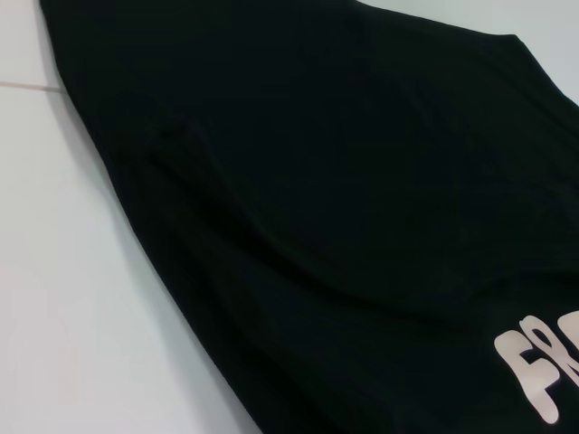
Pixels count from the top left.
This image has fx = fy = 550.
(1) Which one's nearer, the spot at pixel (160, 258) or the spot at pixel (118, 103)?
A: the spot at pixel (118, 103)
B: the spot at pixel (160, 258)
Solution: B
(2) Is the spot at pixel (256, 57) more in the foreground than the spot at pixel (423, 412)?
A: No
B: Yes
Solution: A
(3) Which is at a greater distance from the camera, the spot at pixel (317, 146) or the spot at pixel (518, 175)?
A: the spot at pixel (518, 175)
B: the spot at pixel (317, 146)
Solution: A
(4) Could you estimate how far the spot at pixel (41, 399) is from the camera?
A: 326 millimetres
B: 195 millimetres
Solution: B
